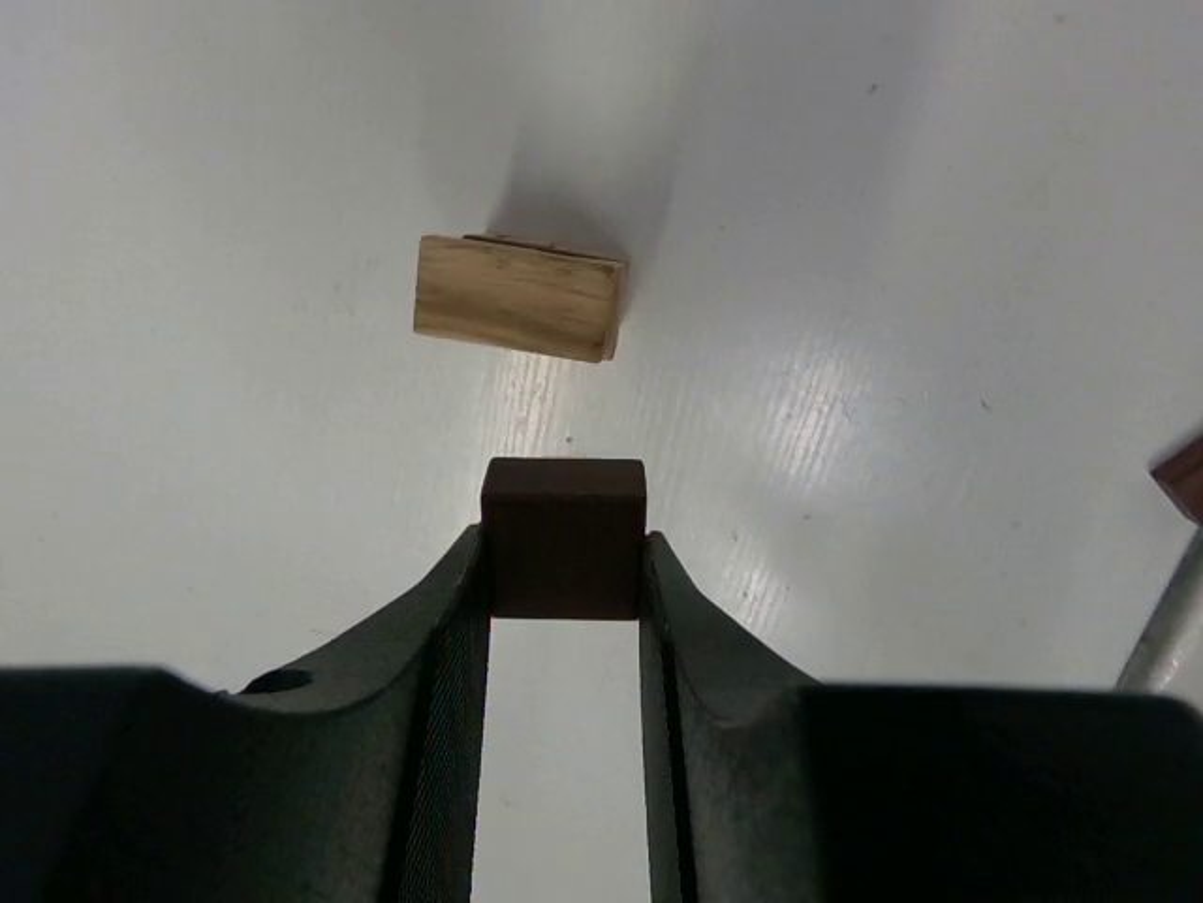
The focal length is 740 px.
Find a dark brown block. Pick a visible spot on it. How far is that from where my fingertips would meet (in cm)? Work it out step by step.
Where the fingertips would meet: at (569, 544), depth ≈ 14.9 cm
Dark brown block: at (566, 518), depth ≈ 13.2 cm
Ahead = object depth - fingertip depth = 13.2 - 14.9 = -1.7 cm
Right of the fingertips ≈ 0.0 cm
Down from the fingertips ≈ -0.7 cm
Distance = √(ahead² + right² + down²) = √((-1.7)² + 0.0² + (-0.7)²) = 1.8 cm
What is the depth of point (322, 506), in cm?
35.0
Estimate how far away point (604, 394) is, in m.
0.323
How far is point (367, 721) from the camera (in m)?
0.038
